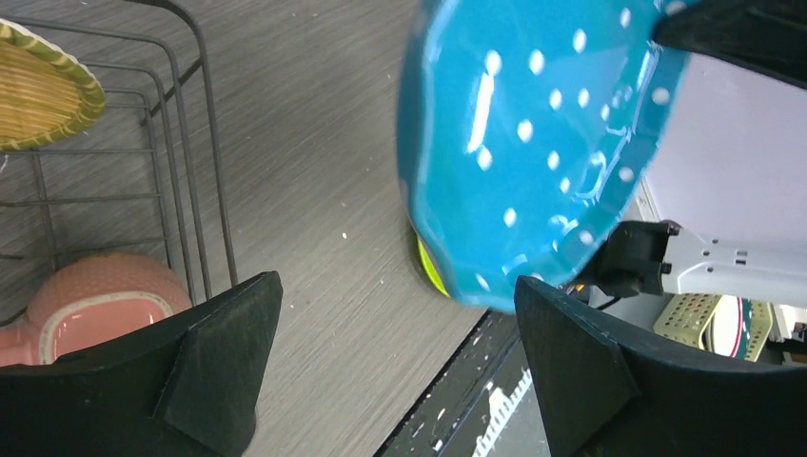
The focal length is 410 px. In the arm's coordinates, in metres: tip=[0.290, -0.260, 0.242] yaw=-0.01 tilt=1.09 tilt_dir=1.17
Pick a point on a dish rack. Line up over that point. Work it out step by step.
Dish rack: pixel (68, 188)
Spot straight below the gripper: (234, 273)
Offset right in the picture: about -0.109 m
Offset up in the picture: about 0.058 m
Picture right, in the arm's axes = (cos(yaw), sin(yaw)) = (cos(-0.01), sin(-0.01)) = (1.000, -0.010)
Picture up, in the arm's axes = (-sin(yaw), cos(yaw)) = (0.010, 1.000)
Move = offset right * picture right + offset up * picture up = -0.109 * (1.000, -0.010) + 0.058 * (0.010, 1.000) = (-0.108, 0.059) m
Target = tip + move = (0.290, -0.260) + (-0.108, 0.059) = (0.182, -0.201) m
Length of the move = sqrt((-0.108)^2 + 0.059^2) = 0.123 m
Already lined up (within 0.02 m)? 0.123 >= 0.02, so no
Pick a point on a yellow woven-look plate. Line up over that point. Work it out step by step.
Yellow woven-look plate: pixel (51, 92)
Spot straight below the gripper: (234, 273)
Offset right in the picture: about -0.112 m
Offset up in the picture: about 0.090 m
Picture right, in the arm's axes = (cos(yaw), sin(yaw)) = (cos(-0.01), sin(-0.01)) = (1.000, -0.010)
Picture up, in the arm's axes = (-sin(yaw), cos(yaw)) = (0.010, 1.000)
Move = offset right * picture right + offset up * picture up = -0.112 * (1.000, -0.010) + 0.090 * (0.010, 1.000) = (-0.111, 0.091) m
Target = tip + move = (0.290, -0.260) + (-0.111, 0.091) = (0.179, -0.169) m
Length of the move = sqrt((-0.111)^2 + 0.091^2) = 0.144 m
Already lined up (within 0.02 m)? 0.144 >= 0.02, so no
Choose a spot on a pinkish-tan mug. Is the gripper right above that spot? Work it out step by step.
Pinkish-tan mug: pixel (116, 292)
Spot straight below the gripper: (234, 273)
Offset right in the picture: about -0.081 m
Offset up in the picture: about -0.006 m
Picture right, in the arm's axes = (cos(yaw), sin(yaw)) = (cos(-0.01), sin(-0.01)) = (1.000, -0.010)
Picture up, in the arm's axes = (-sin(yaw), cos(yaw)) = (0.010, 1.000)
Move = offset right * picture right + offset up * picture up = -0.081 * (1.000, -0.010) + (-0.006) * (0.010, 1.000) = (-0.081, -0.005) m
Target = tip + move = (0.290, -0.260) + (-0.081, -0.005) = (0.209, -0.265) m
Length of the move = sqrt((-0.081)^2 + (-0.005)^2) = 0.081 m
Lined up (within 0.02 m)? 0.081 >= 0.02, so no
